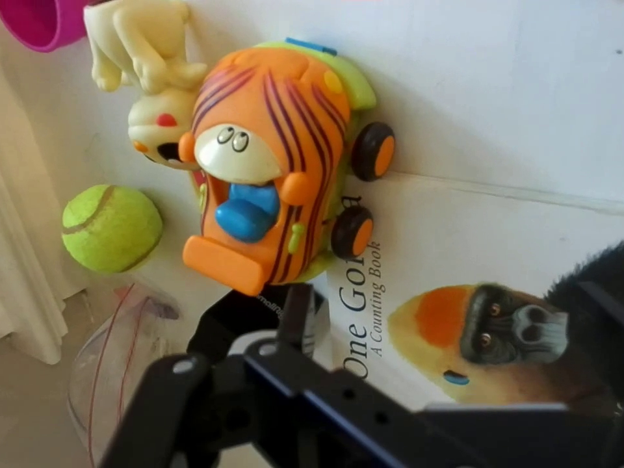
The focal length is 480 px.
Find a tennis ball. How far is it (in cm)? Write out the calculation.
Position in the image: (111, 229)
Edge pixels: (112, 185), (112, 273)
Size in pixels = 273 − 185 = 88 px
Physical size ≈ 6.2 cm
Distance from the camera = focal length × physical size / size in pixels = 480 × 6.2 / 88 = 33.8 cm
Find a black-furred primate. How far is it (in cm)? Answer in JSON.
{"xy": [517, 325], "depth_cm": 25.3}
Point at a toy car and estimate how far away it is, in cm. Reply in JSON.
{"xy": [273, 156], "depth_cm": 20.8}
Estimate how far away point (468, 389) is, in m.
0.290
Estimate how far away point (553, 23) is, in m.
0.190
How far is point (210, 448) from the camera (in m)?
0.108
